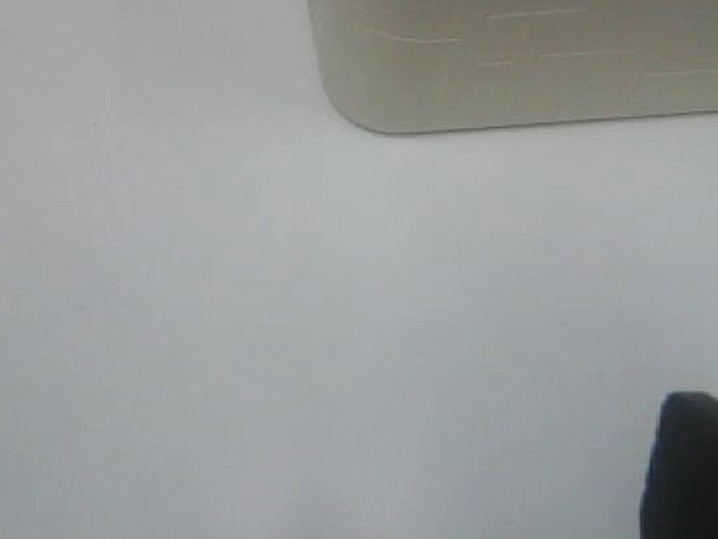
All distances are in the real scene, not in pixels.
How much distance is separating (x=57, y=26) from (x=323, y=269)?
0.569 ft

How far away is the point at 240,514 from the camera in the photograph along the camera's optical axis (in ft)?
1.080

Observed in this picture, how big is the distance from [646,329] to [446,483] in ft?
0.331

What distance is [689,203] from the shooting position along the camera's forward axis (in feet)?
1.349

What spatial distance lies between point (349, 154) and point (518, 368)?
0.372 feet

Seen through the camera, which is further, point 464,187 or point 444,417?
point 464,187

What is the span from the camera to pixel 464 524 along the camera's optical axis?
1.100 ft

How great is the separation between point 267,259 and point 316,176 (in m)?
0.045

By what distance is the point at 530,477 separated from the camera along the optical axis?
13.60 inches

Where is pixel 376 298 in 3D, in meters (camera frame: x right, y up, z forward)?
(0.007, -0.011, 0.375)

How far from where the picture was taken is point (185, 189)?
39.2cm

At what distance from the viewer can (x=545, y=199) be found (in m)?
0.406

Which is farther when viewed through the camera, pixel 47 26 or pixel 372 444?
pixel 47 26

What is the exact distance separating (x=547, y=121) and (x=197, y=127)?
14.9 centimetres

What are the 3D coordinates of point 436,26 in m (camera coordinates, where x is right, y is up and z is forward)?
(0.028, 0.087, 0.345)

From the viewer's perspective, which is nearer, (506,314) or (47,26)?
(506,314)

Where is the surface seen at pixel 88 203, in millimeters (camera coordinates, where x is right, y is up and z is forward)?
(-109, 26, 384)

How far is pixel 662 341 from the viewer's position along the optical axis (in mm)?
378

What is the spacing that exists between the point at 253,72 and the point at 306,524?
200 mm

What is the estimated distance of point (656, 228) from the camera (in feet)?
1.324

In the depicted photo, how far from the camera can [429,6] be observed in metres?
0.335
